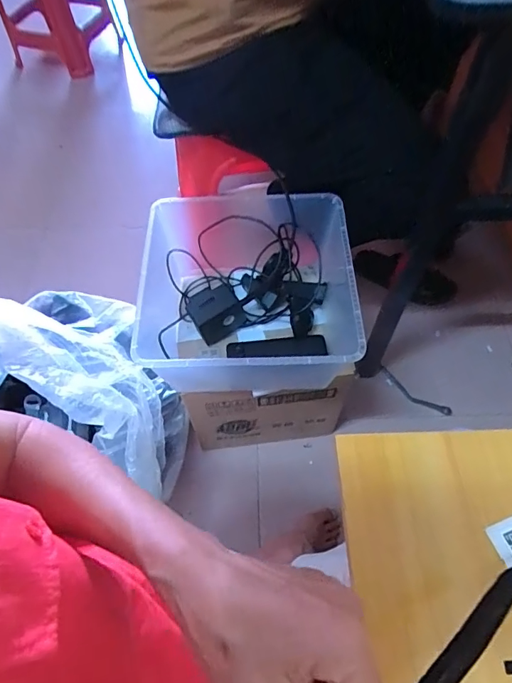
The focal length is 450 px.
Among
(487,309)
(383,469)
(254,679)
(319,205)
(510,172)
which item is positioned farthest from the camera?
(487,309)

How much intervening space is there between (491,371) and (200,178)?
0.779 m

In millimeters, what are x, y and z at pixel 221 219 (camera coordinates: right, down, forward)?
(-56, -198, 722)

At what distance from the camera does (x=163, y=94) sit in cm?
73.8

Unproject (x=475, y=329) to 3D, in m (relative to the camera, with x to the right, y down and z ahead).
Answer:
(0.535, -0.029, 1.085)

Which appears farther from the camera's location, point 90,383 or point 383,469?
point 90,383

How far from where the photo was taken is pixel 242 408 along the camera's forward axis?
0.774m

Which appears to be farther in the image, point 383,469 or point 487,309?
point 487,309

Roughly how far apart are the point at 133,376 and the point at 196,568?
563 millimetres

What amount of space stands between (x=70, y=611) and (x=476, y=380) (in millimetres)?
1005

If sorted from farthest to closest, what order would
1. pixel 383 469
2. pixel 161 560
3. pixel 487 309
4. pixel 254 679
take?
pixel 487 309
pixel 383 469
pixel 161 560
pixel 254 679

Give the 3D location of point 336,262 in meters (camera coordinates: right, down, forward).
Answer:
(0.134, -0.132, 0.749)

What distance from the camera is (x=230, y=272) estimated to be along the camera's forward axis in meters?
0.778

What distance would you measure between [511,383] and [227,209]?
2.509 feet

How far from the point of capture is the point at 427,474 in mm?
416

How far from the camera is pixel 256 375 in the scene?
604 millimetres

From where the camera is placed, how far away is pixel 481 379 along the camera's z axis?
40.56 inches

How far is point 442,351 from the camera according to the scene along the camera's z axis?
1072mm

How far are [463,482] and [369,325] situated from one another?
55.7 cm

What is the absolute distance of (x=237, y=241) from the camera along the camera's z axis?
2.456 feet

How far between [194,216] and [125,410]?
327 millimetres

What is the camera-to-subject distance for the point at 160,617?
33.4 centimetres
